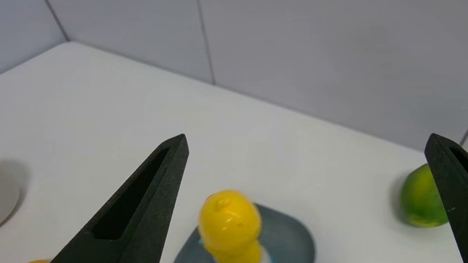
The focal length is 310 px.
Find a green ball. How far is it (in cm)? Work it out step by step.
Pixel: (421, 200)
Endpoints: (410, 173), (429, 226)
Size in the image = √((429 - 410)² + (226 - 173)²) = 56 px
True size ≈ 6.2 cm
Depth = focal length · true size / size in the image = 310 · 6.2 / 56 = 34.3 cm
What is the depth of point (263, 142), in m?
0.474
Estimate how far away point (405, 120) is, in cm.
42.8
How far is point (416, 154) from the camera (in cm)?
45.4
